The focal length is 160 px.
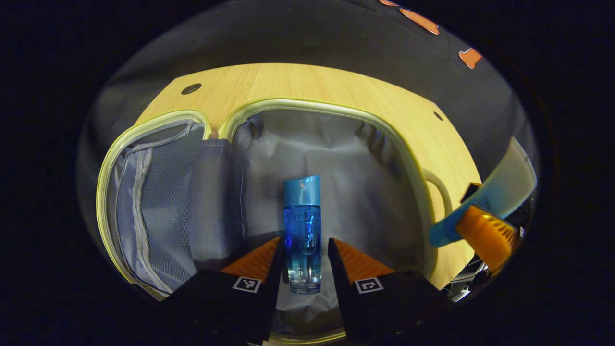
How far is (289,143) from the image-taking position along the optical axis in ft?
0.703

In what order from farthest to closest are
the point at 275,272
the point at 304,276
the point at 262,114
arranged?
the point at 262,114 > the point at 304,276 > the point at 275,272

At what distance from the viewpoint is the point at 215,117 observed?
0.230 m

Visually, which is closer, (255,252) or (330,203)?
(255,252)

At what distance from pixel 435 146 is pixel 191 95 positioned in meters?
0.670

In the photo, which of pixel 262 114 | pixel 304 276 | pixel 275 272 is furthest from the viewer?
pixel 262 114

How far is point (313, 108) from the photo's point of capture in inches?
7.07

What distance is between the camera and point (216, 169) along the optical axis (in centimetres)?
12.0

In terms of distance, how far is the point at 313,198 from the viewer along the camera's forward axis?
0.147m

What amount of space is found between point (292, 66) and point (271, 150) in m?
0.355

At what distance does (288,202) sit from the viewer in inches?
5.86

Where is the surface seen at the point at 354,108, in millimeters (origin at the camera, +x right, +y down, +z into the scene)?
(65, -104, 184)

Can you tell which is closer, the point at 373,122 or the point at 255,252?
the point at 255,252

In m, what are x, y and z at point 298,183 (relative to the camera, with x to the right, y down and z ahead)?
(-0.009, 0.008, 0.152)

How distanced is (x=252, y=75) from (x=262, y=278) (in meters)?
0.451

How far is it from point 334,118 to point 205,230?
0.204m

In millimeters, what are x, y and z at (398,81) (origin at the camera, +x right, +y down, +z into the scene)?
(362, -423, 414)

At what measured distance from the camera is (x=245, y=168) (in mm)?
178

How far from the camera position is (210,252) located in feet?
0.282

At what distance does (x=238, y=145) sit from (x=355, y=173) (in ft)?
0.529

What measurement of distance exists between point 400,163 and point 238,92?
0.344 meters

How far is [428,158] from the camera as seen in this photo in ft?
0.953

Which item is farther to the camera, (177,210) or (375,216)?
(375,216)
